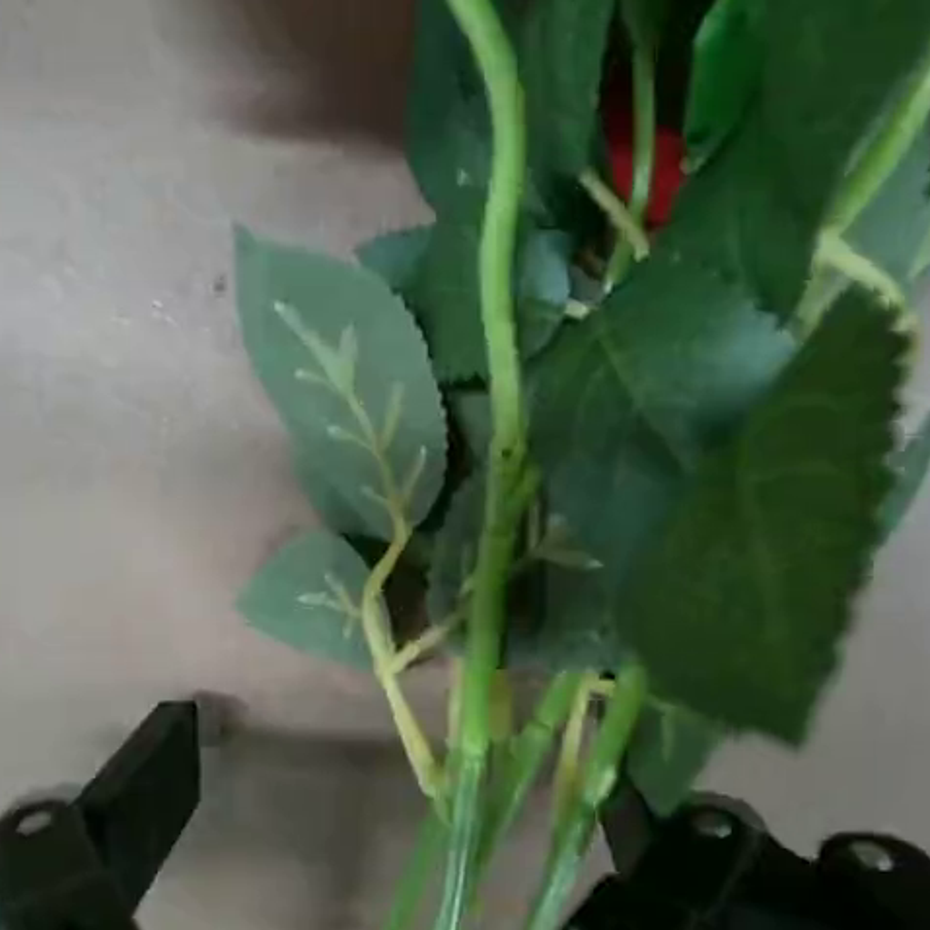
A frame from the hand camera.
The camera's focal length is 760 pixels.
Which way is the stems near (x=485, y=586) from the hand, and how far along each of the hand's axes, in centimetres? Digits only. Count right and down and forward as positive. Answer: [1.6, -4.0, -3.8]
